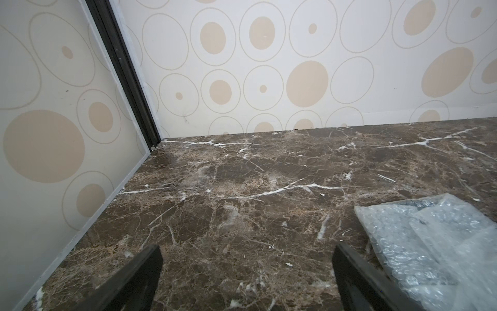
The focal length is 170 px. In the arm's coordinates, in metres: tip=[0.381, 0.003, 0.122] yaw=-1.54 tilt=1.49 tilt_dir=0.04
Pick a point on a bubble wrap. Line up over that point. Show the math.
Bubble wrap: at (433, 238)
Where the gripper would land: below the image
Gap right in the image ≈ 0.189 m
Gap up in the image ≈ 0.057 m
Image right, in the arm's axes = (cos(yaw), sin(yaw)) = (cos(-1.54), sin(-1.54)) = (0.031, -1.000)
Image up, in the arm's axes = (-sin(yaw), cos(yaw)) = (1.000, 0.031)
Move = gap right × image right + gap up × image up = 0.189 × (0.031, -1.000) + 0.057 × (1.000, 0.031) = (0.063, -0.187) m
New position = tip + move = (0.381, 0.003) + (0.063, -0.187) = (0.444, -0.184) m
Distance to move = √(0.063² + (-0.187)²) = 0.197 m
Lined up before moving (within 0.02 m)? 0.197 ≥ 0.02, so no
